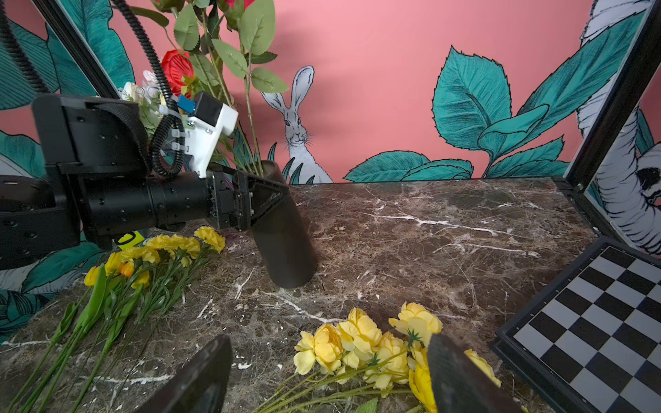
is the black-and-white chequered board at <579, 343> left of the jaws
No
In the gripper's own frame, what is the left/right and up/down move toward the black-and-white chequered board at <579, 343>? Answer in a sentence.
To center the black-and-white chequered board at <579, 343> on the tool axis, the gripper moves 11.4in to the right and 6.2in down.
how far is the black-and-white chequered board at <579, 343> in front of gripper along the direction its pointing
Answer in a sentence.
In the pointing direction, the distance still to close between the jaws and the black-and-white chequered board at <579, 343> is 4.5in.
